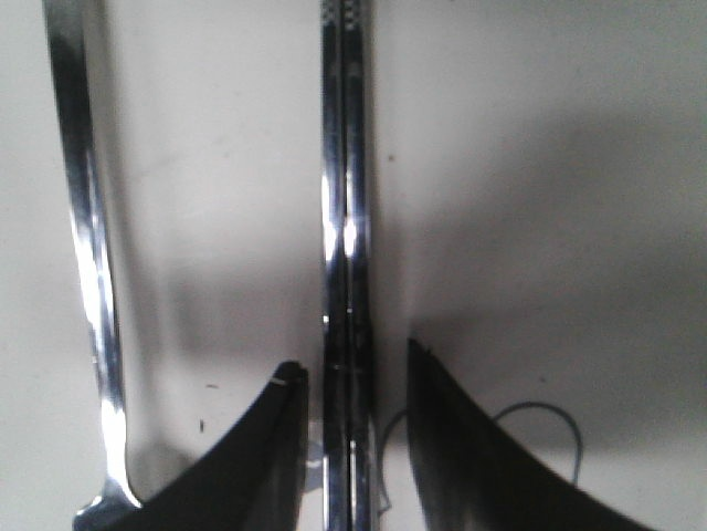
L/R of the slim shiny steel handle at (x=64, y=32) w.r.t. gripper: left
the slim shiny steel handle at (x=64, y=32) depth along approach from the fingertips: 1.7 cm
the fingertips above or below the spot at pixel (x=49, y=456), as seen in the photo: above
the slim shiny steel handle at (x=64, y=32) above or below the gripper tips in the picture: above
